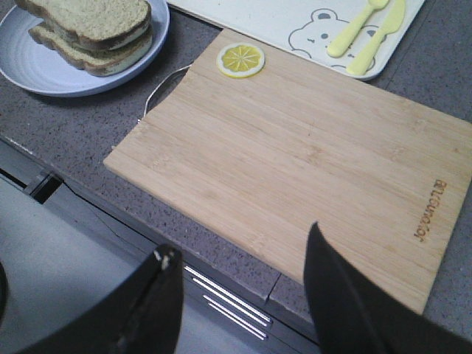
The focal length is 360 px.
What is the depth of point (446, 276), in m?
0.33
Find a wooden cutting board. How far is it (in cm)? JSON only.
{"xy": [282, 149], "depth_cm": 38.0}
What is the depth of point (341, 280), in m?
0.09
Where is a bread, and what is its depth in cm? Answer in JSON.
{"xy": [97, 25], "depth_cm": 43.1}
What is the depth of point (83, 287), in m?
1.16
